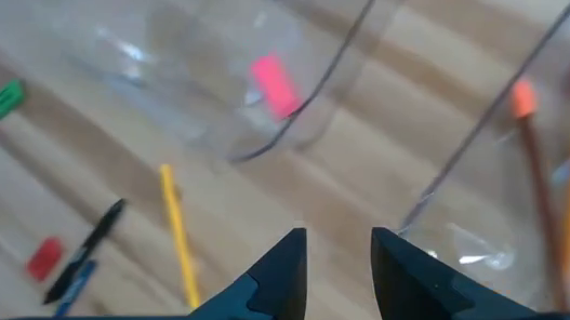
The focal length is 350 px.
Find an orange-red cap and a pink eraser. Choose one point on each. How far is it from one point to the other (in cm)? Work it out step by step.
Orange-red cap: at (522, 94), depth ≈ 23.5 cm
Pink eraser: at (267, 69), depth ≈ 29.5 cm
Difference in the image plane ≈ 18.3 cm
Depth difference = 29.5 - 23.5 = 6.0 cm
Distance = √(difference in the image plane² + depth difference²) = √(18.3² + 6.0²) = 19.3 cm
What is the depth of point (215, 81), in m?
0.308
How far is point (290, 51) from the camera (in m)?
0.289
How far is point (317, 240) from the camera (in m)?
0.289
